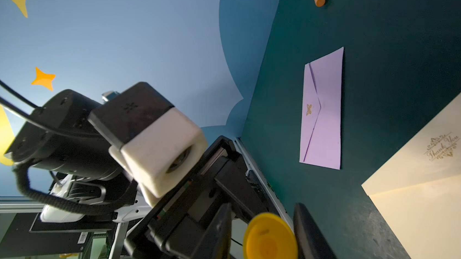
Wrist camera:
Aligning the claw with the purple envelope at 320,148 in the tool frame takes 5 inches right and 5 inches down.
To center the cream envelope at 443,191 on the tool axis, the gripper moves 8 inches right and 3 inches down.
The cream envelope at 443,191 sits 9 inches from the gripper's fingertips.
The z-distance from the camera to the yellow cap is 3 inches.
